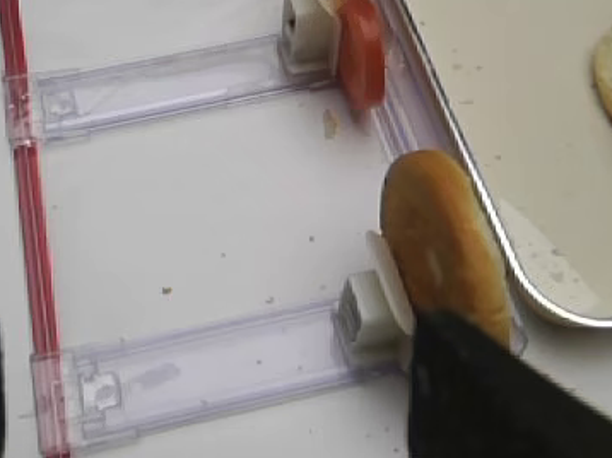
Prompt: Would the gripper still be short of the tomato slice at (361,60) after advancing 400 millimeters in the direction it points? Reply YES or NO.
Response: NO.

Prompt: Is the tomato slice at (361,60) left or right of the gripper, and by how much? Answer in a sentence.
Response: The left/right displacement of the tomato slice at (361,60) relative to the tool tip is 66 millimeters right.

